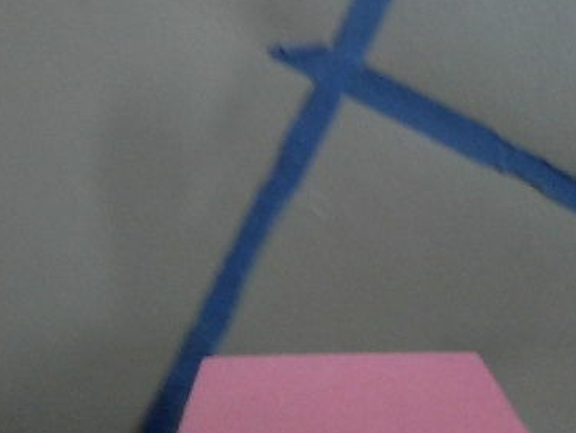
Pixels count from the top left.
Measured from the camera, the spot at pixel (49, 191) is 20.5 centimetres away.
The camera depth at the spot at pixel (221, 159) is 20.2 centimetres.
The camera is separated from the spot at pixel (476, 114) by 19.8 centimetres.
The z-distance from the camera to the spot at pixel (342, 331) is 20.7 centimetres.
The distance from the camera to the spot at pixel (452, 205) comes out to 20.1 centimetres.
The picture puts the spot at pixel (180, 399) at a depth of 21.1 centimetres.
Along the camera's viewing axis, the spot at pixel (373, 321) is 20.6 centimetres out.
